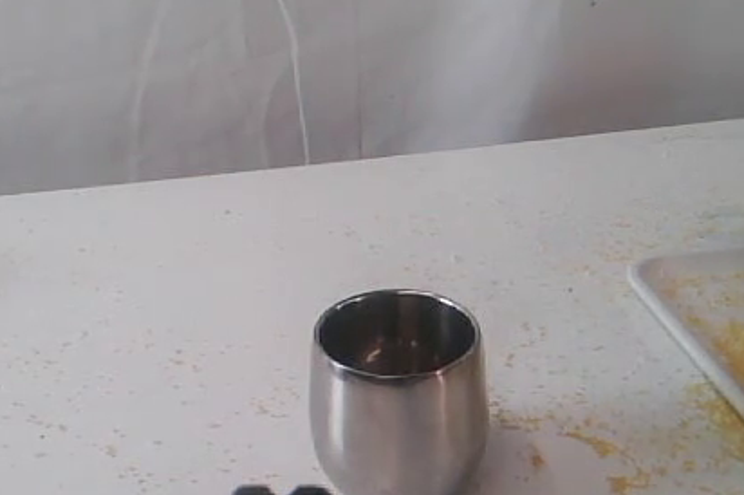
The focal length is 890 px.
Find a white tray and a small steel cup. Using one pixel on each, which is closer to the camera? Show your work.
White tray: pixel (697, 291), depth ≈ 51.0 cm
Small steel cup: pixel (398, 354), depth ≈ 39.1 cm
Depths: 39.1 < 51.0
Closer: small steel cup
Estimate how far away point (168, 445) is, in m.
0.421
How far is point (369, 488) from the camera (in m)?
0.359
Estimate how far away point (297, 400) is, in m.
0.445
